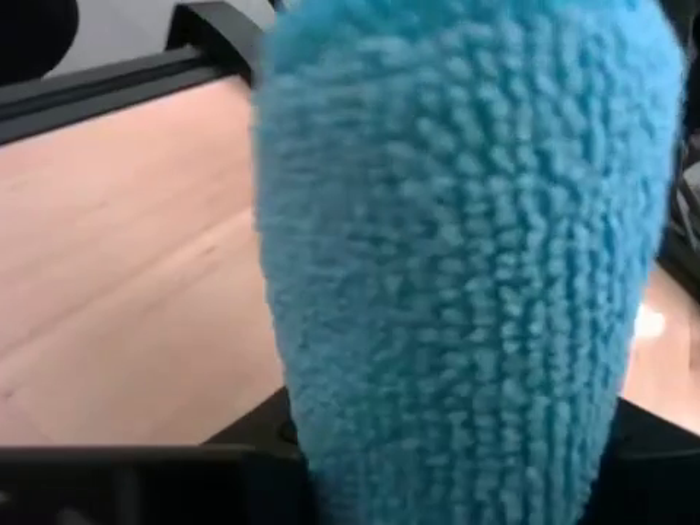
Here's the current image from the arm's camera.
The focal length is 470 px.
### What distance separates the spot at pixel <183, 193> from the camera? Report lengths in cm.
16.9 cm

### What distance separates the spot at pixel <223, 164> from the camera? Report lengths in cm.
18.5 cm

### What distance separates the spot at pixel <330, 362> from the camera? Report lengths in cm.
5.7 cm

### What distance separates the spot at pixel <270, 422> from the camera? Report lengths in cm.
6.5 cm

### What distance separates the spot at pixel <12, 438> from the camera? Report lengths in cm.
11.1 cm

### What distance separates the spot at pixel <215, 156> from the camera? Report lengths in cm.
18.5 cm

